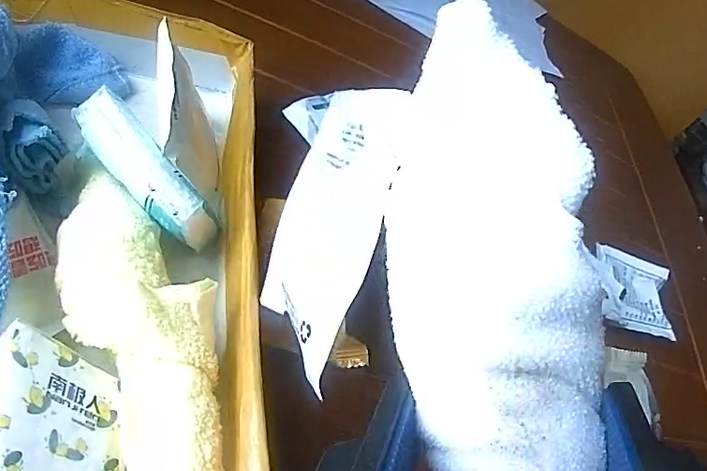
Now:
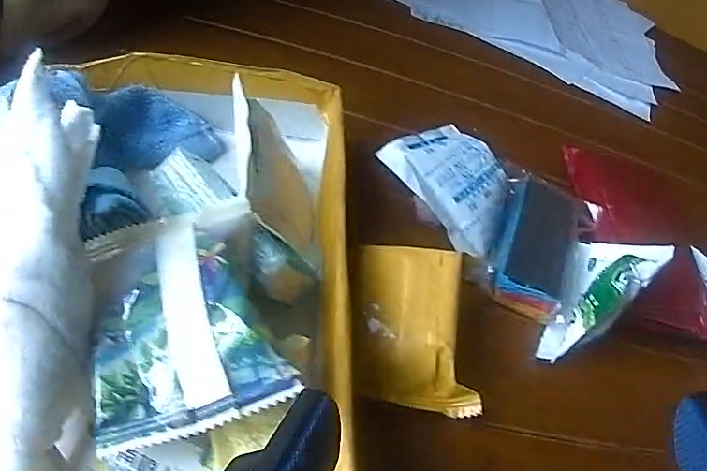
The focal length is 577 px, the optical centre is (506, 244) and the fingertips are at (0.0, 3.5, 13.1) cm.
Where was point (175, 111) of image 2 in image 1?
[88, 50]
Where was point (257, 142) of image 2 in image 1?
[178, 89]
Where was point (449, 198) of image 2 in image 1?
[347, 159]
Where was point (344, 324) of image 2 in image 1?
[251, 273]
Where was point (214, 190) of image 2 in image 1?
[135, 131]
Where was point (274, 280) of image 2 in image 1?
[189, 225]
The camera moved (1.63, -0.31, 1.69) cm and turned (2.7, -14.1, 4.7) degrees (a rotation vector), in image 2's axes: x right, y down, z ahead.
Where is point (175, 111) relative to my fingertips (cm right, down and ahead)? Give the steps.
Same point in image 1: (88, 50)
Lens distortion: too large to triangulate
Estimated depth ≈ 27.2 cm
Right of the camera ≈ -18.1 cm
Down from the camera ≈ -7.3 cm
Offset = (right, down, depth) − fingertips = (-18.1, -7.3, 27.2) − (0.0, 3.5, 13.1) = (-18.1, -10.8, 14.1) cm
Is that point where the fingertips would close? no
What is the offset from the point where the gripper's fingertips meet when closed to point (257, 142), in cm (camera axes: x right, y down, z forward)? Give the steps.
Same point in image 1: (178, 89)
Lens distortion: too large to triangulate
Estimated depth ≈ 23.7 cm
Right of the camera ≈ -11.1 cm
Down from the camera ≈ -4.5 cm
Offset = (right, down, depth) − fingertips = (-11.1, -4.5, 23.7) − (0.0, 3.5, 13.1) = (-11.1, -8.0, 10.6) cm
Is that point where the fingertips would close? no
